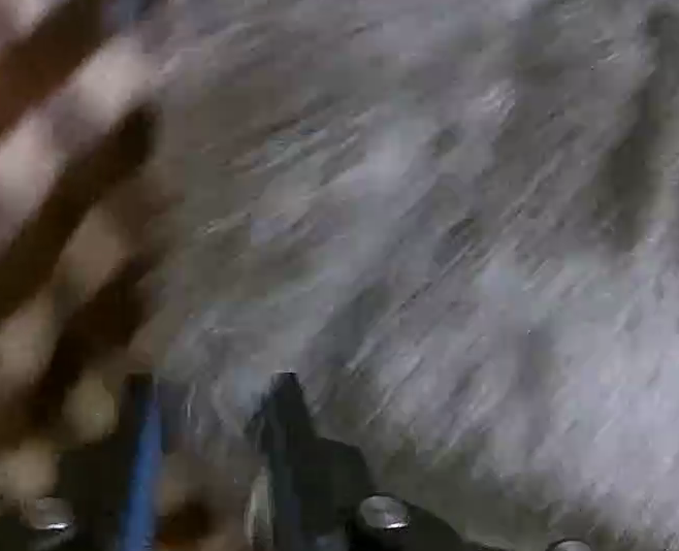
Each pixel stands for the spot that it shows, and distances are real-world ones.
Euclidean distance the spot at <18, 394> to the spot at <14, 155>: 67 mm
the spot at <18, 394> distance from lens: 158 mm
the spot at <526, 181>–the spot at <189, 10> distance: 97 mm
lens-to-spot at <284, 266> distance: 121 mm
the spot at <444, 386> or the spot at <189, 10> farther away: the spot at <189, 10>
the spot at <526, 181> camera distance: 126 mm
